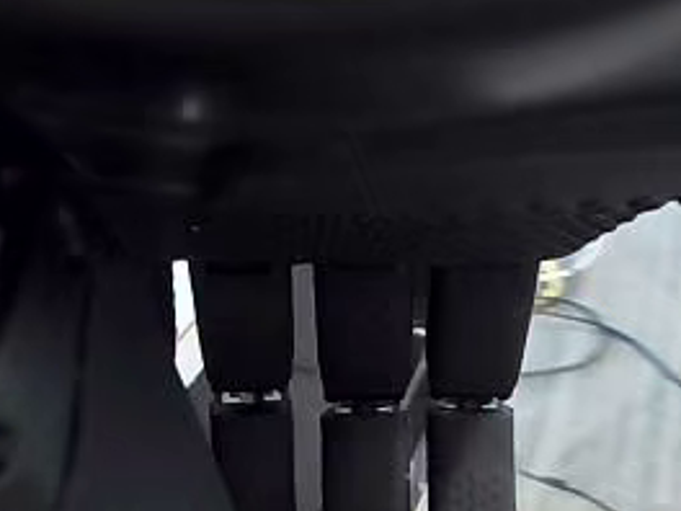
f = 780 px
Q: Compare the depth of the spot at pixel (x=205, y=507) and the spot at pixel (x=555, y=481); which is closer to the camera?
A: The spot at pixel (x=205, y=507)
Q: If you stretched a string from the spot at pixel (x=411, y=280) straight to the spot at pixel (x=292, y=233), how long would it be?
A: 0.06 meters
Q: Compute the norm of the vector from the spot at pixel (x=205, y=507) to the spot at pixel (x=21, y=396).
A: 0.03 meters
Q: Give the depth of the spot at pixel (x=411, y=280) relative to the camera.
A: 0.13 meters
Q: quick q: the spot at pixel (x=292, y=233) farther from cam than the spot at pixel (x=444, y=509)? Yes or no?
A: No
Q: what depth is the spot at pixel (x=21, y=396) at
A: 0.06 meters
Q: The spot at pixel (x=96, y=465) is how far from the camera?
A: 0.06 meters
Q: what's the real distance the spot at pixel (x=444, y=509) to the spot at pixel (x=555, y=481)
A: 0.69 meters
